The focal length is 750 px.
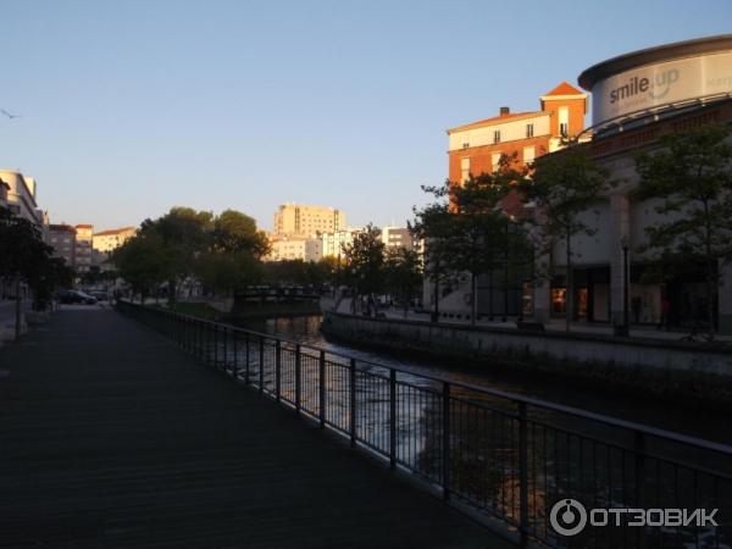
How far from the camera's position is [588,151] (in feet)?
112

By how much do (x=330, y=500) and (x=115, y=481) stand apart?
197 cm

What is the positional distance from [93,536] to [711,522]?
3762 mm

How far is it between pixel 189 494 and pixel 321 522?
4.36 ft

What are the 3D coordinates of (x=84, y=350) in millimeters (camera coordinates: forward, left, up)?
(20766, 7772, -2107)

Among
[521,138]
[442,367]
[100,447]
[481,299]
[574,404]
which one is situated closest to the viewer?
[100,447]

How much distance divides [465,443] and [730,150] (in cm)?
1814

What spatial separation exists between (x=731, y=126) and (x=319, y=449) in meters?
20.0

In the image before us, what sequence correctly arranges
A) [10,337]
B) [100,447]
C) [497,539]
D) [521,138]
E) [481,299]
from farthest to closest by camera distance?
1. [521,138]
2. [481,299]
3. [10,337]
4. [100,447]
5. [497,539]

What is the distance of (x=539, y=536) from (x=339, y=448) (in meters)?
3.13

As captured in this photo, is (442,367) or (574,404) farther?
(442,367)

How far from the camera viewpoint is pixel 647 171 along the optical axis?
881 inches

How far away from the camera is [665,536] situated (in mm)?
4277

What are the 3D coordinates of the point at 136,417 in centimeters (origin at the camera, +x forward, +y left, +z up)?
(985, 302, -188)

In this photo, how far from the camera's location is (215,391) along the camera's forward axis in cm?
1248

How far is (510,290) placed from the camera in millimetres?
51281

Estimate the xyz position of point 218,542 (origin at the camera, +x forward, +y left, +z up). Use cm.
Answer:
(484, 95, -173)

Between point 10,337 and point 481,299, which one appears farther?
point 481,299

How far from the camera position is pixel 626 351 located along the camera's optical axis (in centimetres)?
2211

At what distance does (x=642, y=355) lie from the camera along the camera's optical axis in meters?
21.4

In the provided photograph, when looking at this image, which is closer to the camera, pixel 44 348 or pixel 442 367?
pixel 44 348

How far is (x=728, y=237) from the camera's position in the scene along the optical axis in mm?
21672

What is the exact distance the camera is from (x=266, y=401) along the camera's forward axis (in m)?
11.2
